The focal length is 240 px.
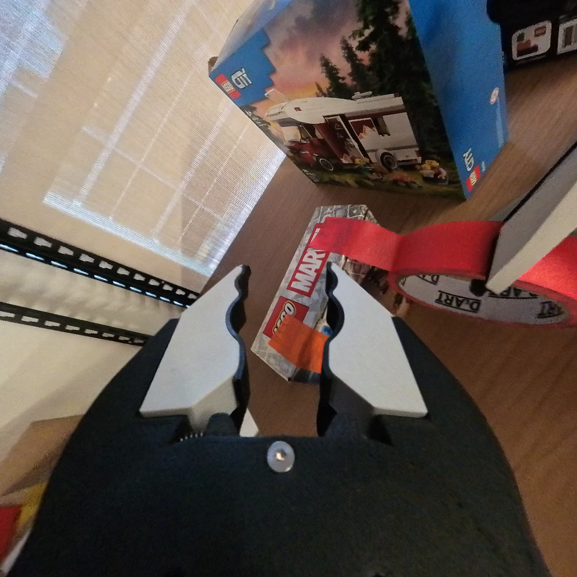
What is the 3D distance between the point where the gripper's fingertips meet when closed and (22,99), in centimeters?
47.6

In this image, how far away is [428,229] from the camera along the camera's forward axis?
122 mm

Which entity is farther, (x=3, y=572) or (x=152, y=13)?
(x=152, y=13)

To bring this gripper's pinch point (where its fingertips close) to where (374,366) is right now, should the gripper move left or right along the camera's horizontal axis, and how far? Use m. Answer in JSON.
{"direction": "right", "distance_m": 0.027}

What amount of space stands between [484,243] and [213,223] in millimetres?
519

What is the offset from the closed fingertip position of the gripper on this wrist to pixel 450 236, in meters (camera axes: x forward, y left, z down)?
(-0.042, -0.075, -0.010)

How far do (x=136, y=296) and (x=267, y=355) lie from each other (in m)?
0.470

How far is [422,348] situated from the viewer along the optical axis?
80 millimetres

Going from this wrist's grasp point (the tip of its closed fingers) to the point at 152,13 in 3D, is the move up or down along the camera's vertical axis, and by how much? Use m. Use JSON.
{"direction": "up", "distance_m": 0.399}

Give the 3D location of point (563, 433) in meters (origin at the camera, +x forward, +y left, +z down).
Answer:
(0.160, -0.182, 0.096)

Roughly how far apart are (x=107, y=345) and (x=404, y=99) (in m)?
0.646

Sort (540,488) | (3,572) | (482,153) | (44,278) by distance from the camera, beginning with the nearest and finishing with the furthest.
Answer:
(540,488) → (482,153) → (3,572) → (44,278)

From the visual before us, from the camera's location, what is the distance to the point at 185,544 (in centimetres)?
4.0

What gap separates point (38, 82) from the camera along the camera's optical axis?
33.4cm

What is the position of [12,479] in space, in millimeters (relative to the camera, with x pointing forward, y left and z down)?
(257, 294, 203)

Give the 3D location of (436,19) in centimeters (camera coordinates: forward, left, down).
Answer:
(14.6, -8.9, -16.2)

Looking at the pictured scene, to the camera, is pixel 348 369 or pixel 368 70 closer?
pixel 348 369

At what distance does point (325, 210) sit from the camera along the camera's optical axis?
7.39 inches

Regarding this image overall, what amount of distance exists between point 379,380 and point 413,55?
0.662ft

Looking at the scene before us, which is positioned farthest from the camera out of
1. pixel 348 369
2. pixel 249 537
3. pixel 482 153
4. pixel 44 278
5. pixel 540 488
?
pixel 44 278

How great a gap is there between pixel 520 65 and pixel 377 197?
0.623ft

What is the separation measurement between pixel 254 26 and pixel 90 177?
35.4cm

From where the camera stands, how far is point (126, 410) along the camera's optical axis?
0.206 ft

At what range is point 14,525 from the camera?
529 millimetres

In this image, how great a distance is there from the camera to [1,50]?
308 mm

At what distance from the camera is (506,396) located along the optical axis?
0.184 metres

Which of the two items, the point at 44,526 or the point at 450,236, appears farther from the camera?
the point at 450,236
